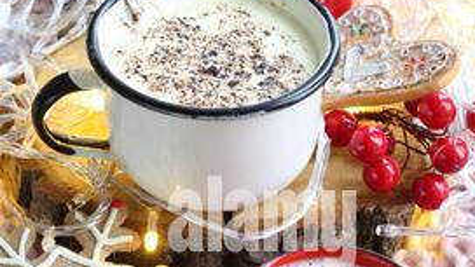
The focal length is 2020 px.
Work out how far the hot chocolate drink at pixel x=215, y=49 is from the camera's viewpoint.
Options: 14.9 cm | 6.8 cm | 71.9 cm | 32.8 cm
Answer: 71.9 cm
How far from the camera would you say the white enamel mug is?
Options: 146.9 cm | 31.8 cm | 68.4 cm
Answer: 68.4 cm
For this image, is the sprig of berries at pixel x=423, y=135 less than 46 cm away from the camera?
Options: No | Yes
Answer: No
